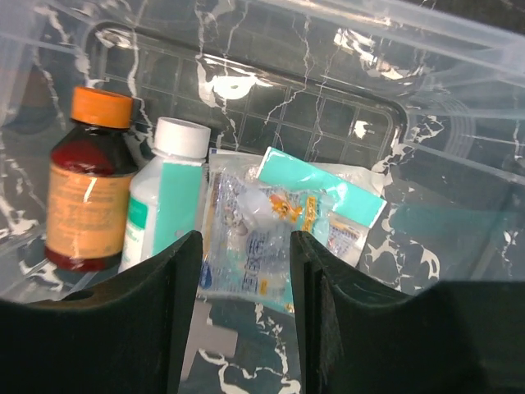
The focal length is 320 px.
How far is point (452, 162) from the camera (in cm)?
20.9
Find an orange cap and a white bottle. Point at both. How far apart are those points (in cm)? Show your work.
Orange cap: pixel (97, 107), depth ≈ 16.3 cm
White bottle: pixel (181, 143), depth ≈ 16.8 cm
Gap across the image ≈ 4.5 cm
Depth gap = 16.8 − 16.3 = 0.5 cm
Distance = √(gap across the image² + depth gap²) = √(4.5² + 0.5²) = 4.5 cm
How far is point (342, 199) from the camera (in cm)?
18.9
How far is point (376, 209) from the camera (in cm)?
19.5
